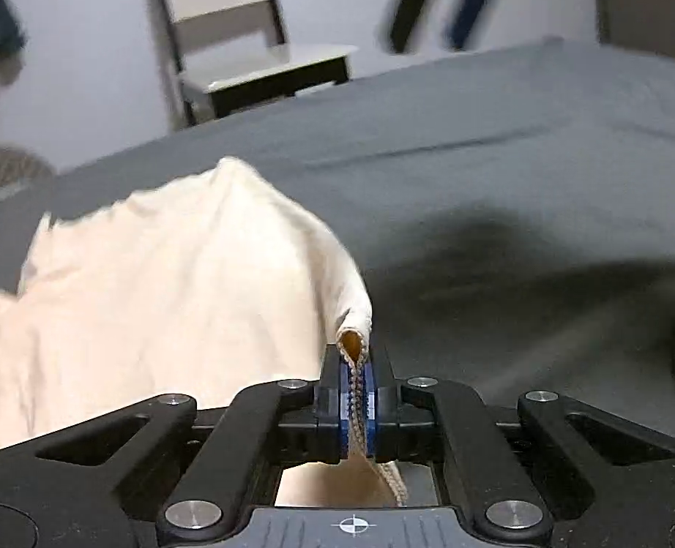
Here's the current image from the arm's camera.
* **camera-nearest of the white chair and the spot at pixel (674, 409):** spot at pixel (674, 409)
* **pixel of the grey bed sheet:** (538, 173)
